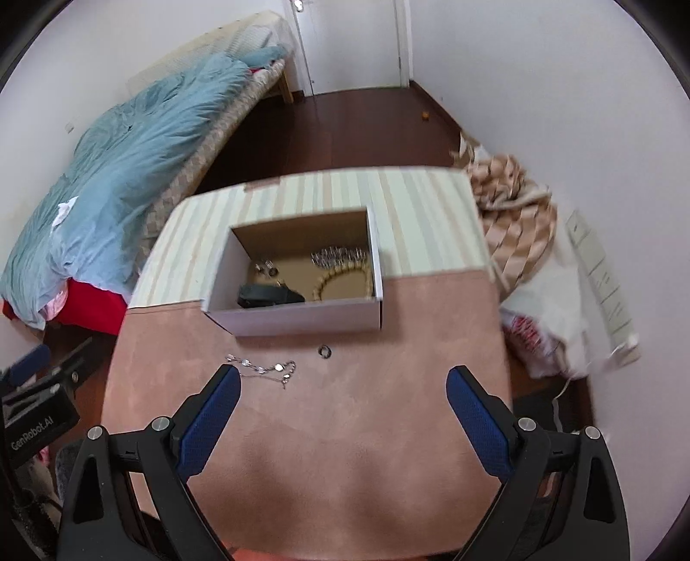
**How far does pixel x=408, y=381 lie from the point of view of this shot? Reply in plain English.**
Looks like 258 mm.

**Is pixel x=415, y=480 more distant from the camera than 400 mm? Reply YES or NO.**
NO.

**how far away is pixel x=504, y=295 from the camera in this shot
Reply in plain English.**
The camera is 623 mm from pixel x=504, y=295.

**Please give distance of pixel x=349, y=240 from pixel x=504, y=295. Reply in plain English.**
It's about 520 mm.

